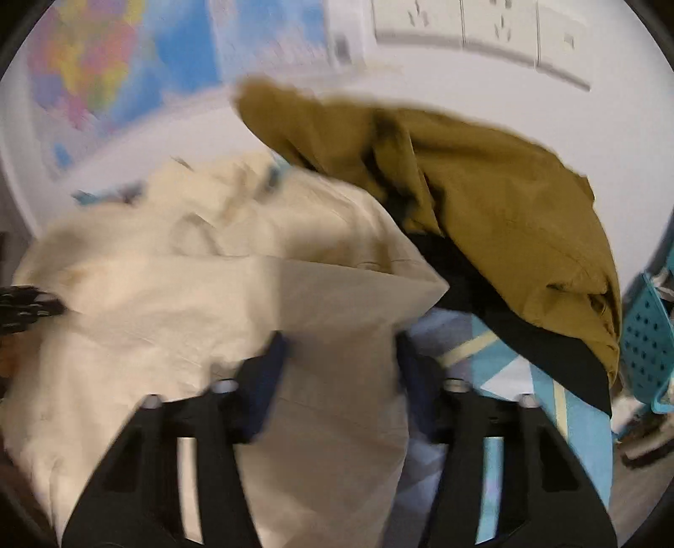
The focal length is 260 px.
Operator: How far from the camera would you say the surface at (541,374) is?
Options: 6.4 centimeters | 13.8 centimeters | 2.9 centimeters
Robot: 13.8 centimeters
Operator: How far from the camera would you say the surface at (245,198) is?
Options: 47.4 centimeters | 25.9 centimeters
Robot: 25.9 centimeters
Operator: How far from the camera would you say the surface at (210,167) is?
Options: 48.0 centimeters | 28.0 centimeters
Robot: 28.0 centimeters
